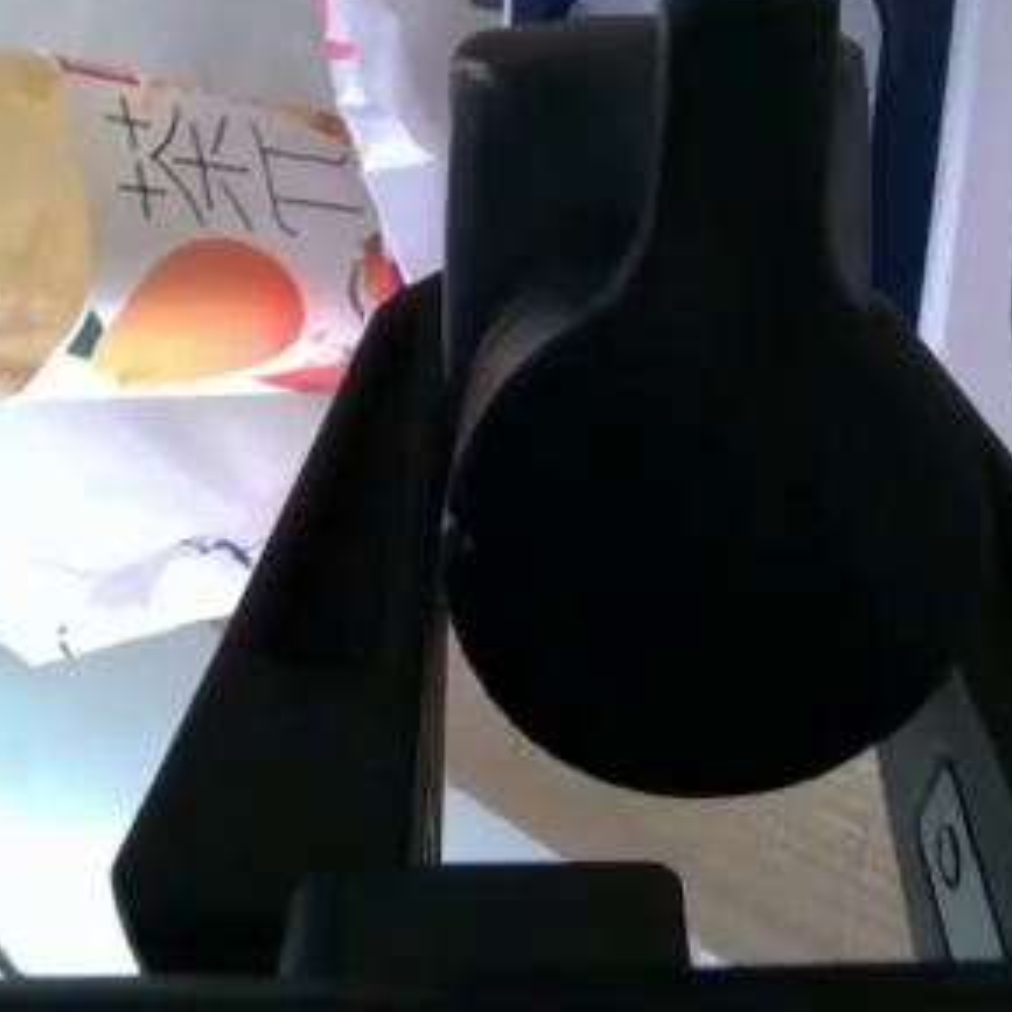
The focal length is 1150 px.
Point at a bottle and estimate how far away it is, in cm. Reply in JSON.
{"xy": [85, 229], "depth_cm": 20.5}
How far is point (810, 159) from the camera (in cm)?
7.1
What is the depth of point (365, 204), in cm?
25.4
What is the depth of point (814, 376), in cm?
7.0
